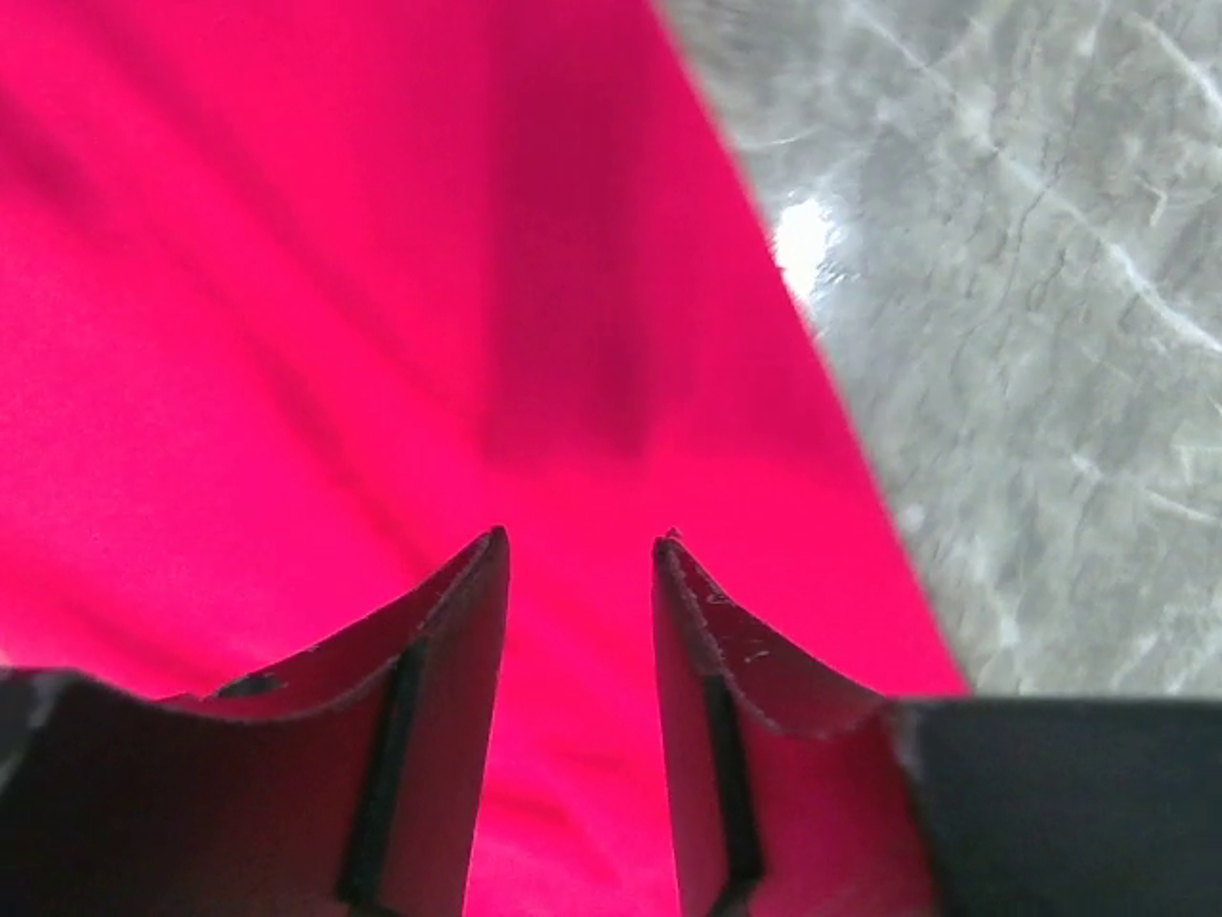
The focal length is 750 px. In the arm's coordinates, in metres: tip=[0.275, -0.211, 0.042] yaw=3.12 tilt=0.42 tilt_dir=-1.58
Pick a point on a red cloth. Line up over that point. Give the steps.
Red cloth: at (375, 281)
Spot straight below the gripper: (585, 481)
Gap right in the image ~ -0.042 m
Gap up in the image ~ 0.048 m
Image right, in the arm's axes = (cos(yaw), sin(yaw)) = (cos(3.12), sin(3.12)) = (-1.000, 0.022)
Image up, in the arm's axes = (-sin(yaw), cos(yaw)) = (-0.022, -1.000)
Move = gap right * image right + gap up * image up = -0.042 * (-1.000, 0.022) + 0.048 * (-0.022, -1.000) = (0.041, -0.049) m
Goal = tip + move = (0.275, -0.211) + (0.041, -0.049) = (0.316, -0.260) m
Distance to move = sqrt(0.041**2 + (-0.049)**2) = 0.064 m
Lined up before moving (within 0.02 m)? 0.064 >= 0.02, so no
